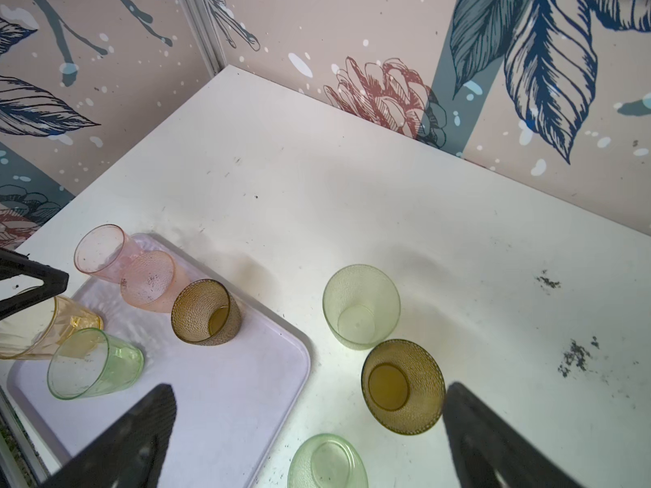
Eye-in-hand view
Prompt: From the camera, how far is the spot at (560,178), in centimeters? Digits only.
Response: 44.8

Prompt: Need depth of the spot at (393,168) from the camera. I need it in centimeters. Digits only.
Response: 50.0

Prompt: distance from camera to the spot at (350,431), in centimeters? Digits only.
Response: 33.4

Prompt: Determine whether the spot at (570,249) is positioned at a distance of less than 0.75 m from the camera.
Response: Yes.

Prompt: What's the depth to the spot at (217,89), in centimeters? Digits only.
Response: 63.8

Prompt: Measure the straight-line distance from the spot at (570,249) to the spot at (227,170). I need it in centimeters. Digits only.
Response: 57.4

